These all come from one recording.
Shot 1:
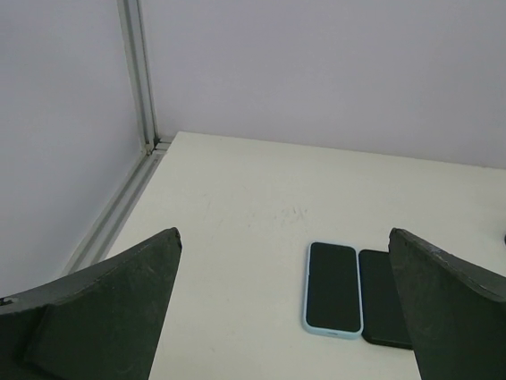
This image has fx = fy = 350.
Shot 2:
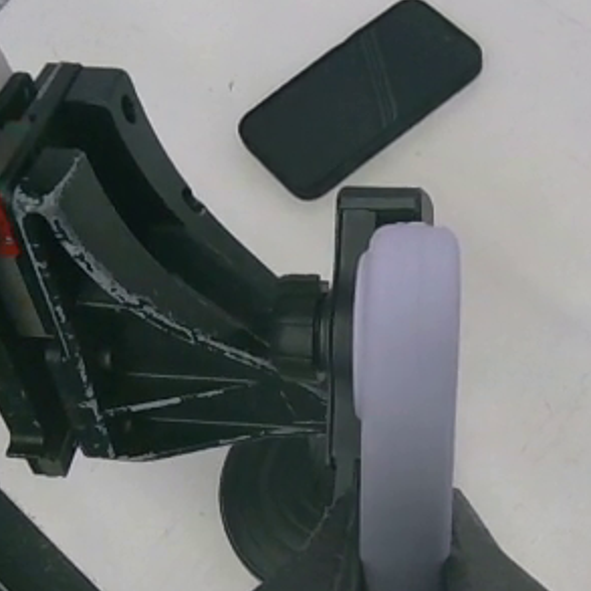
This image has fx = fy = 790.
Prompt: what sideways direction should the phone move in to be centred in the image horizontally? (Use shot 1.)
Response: left

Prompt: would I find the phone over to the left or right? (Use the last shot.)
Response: right

